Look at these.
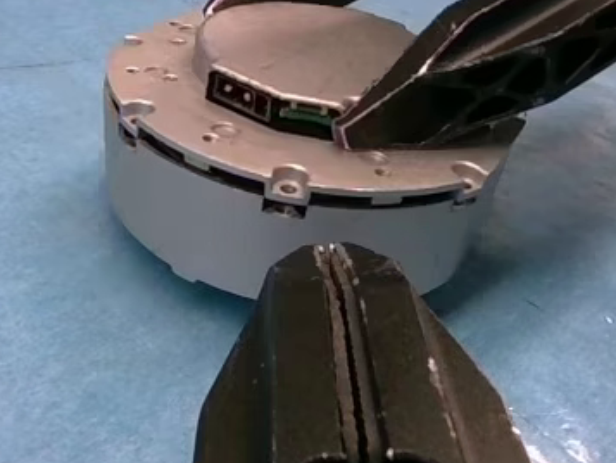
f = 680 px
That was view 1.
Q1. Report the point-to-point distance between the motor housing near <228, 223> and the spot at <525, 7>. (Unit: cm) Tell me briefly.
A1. 6.8 cm

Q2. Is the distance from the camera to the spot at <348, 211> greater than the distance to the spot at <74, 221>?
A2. nope

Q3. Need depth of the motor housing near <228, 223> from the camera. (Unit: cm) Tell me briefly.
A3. 12.6 cm.

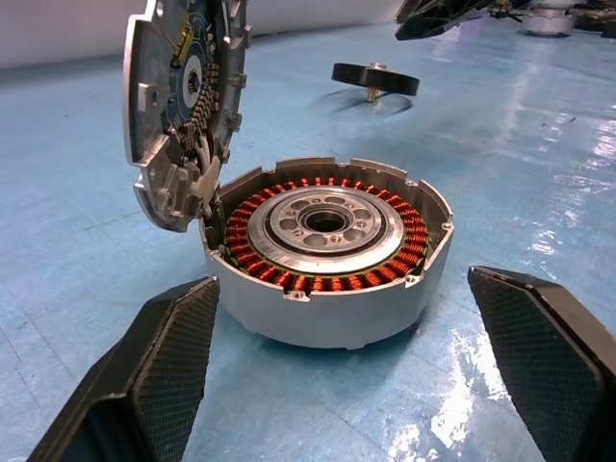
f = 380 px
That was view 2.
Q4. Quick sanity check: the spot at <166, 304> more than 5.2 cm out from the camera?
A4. yep

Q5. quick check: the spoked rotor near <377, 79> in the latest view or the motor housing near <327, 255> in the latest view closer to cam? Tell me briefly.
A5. Going with the motor housing.

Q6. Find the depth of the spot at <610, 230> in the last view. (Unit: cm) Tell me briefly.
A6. I'd estimate 18.8 cm.

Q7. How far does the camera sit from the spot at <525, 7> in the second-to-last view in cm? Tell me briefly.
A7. Depth: 12.7 cm.

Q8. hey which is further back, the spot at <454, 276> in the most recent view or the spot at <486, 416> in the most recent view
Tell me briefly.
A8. The farther one is the spot at <454, 276> in the most recent view.

